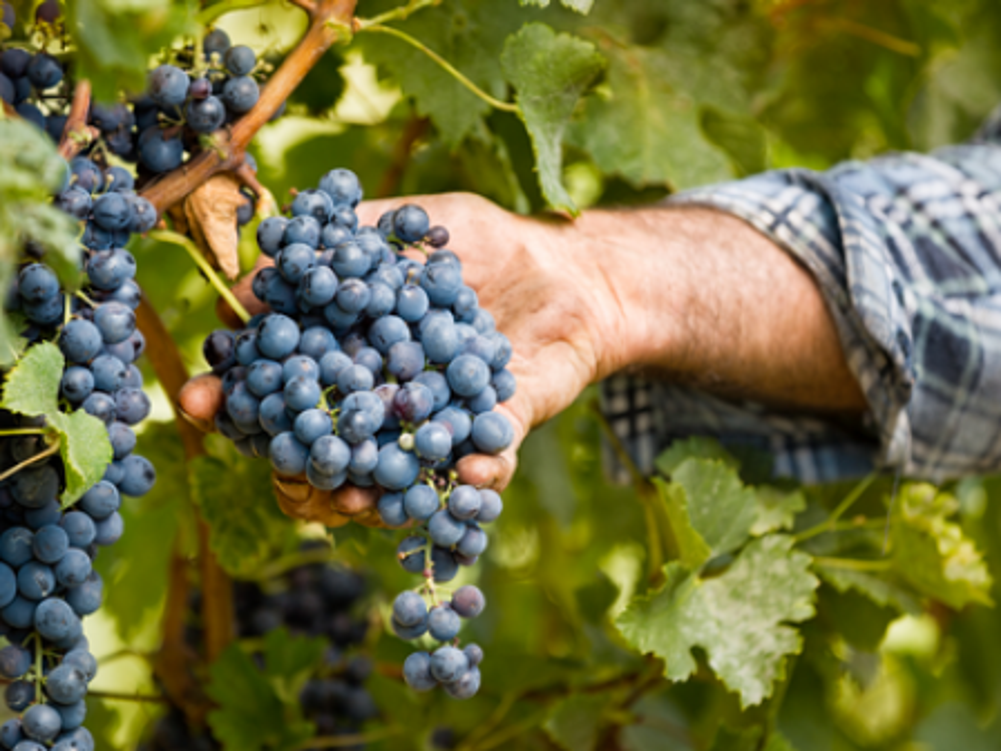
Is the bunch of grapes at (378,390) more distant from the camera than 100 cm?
No.

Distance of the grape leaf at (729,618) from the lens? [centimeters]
Approx. 64.2 cm.

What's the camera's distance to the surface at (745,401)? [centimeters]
Approx. 74.2 cm.

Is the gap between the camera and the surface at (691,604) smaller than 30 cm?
No.

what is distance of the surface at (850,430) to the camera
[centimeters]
Approx. 76.2 cm.

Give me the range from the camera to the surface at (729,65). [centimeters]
Approx. 79.6 cm.

